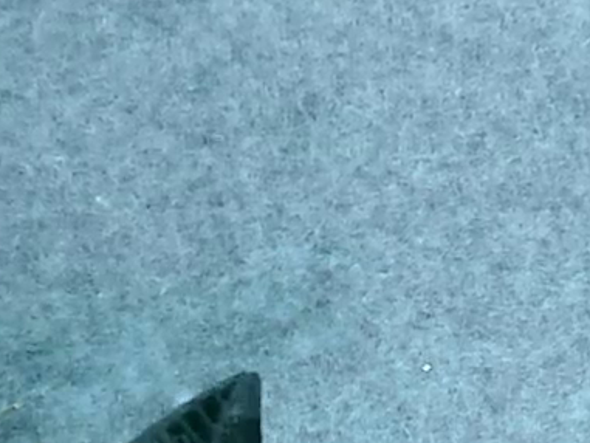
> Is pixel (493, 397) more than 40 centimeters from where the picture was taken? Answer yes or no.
No.
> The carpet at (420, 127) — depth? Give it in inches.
Roughly 7.8 inches.
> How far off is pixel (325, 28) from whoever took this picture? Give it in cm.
Roughly 20.2 centimeters.
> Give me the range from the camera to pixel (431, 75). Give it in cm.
Roughly 20.1 centimeters.
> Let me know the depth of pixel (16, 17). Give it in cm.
Roughly 19.6 centimeters.
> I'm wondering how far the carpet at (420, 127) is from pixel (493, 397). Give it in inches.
Roughly 3.0 inches.
